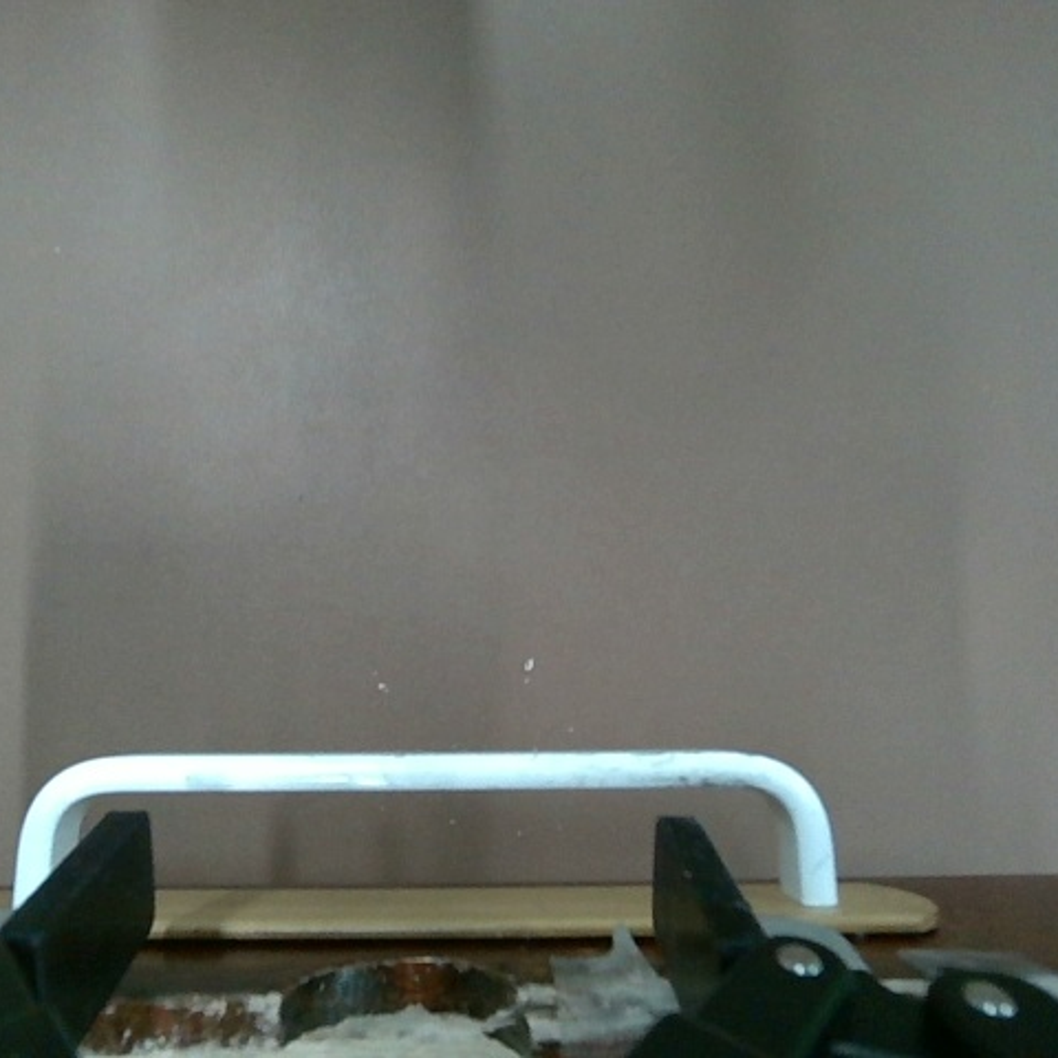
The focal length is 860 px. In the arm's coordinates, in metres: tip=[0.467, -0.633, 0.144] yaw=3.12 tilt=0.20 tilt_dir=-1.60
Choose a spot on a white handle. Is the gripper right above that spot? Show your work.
White handle: at (49, 832)
Where the gripper would land: (430, 751)
Offset right in the picture ≈ -0.077 m
Offset up in the picture ≈ 0.003 m
Picture right, in the arm's axes = (cos(yaw), sin(yaw)) = (cos(3.12), sin(3.12)) = (-1.000, 0.022)
Picture up, in the arm's axes = (-sin(yaw), cos(yaw)) = (-0.022, -1.000)
Move = offset right × picture right + offset up × picture up = -0.077 × (-1.000, 0.022) + 0.003 × (-0.022, -1.000) = (0.077, -0.005) m
New position = tip + move = (0.467, -0.633) + (0.077, -0.005) = (0.544, -0.638) m
Length of the move = √(0.077² + (-0.005)²) = 0.077 m
Lined up (within 0.02 m)? 0.077 ≥ 0.02, so no
